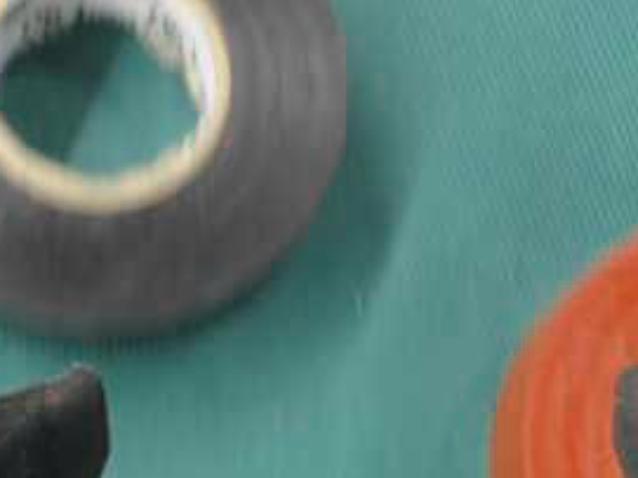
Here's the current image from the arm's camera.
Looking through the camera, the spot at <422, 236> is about 239 mm away.
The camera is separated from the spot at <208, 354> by 228 mm.
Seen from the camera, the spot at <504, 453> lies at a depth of 220 mm.
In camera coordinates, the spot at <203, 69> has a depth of 226 mm.
